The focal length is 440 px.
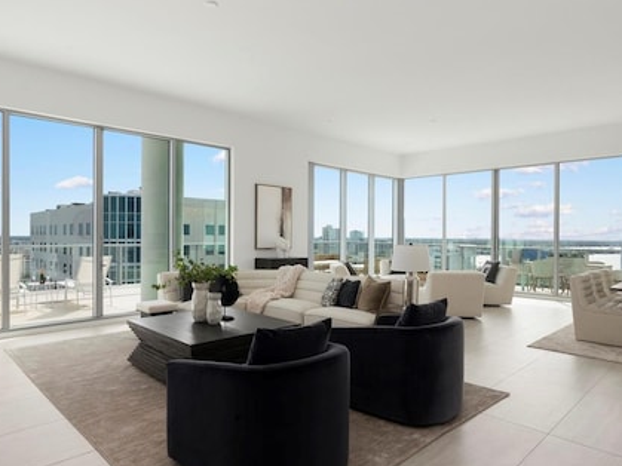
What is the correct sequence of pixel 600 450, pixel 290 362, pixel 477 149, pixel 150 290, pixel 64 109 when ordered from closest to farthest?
pixel 290 362
pixel 600 450
pixel 64 109
pixel 150 290
pixel 477 149

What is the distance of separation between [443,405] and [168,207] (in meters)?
4.89

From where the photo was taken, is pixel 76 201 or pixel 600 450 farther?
pixel 76 201

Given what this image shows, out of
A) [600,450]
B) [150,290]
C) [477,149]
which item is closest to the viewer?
[600,450]

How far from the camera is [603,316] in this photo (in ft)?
17.5

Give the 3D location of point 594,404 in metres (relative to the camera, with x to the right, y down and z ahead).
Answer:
(2.06, 1.26, 3.54)

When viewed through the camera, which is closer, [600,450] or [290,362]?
[290,362]

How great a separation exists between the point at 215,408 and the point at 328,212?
24.3 feet

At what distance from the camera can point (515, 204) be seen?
948 cm

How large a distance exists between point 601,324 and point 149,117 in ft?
20.3

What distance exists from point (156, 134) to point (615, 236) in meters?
8.05

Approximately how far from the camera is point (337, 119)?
7.72m

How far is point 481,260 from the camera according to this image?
32.7 feet

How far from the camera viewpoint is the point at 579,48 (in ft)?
16.2

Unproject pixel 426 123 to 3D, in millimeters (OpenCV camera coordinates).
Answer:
(2004, -1944, 8130)

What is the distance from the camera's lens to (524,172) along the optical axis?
939cm

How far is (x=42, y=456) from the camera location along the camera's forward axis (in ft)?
7.79

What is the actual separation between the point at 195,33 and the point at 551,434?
4.35 metres

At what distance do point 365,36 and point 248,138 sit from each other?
345 cm

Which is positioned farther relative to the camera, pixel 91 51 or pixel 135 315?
pixel 135 315

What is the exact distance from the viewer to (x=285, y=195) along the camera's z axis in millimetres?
8090

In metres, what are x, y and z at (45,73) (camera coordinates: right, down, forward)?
(-3.25, -1.95, 5.05)

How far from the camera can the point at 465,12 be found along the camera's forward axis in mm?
4075
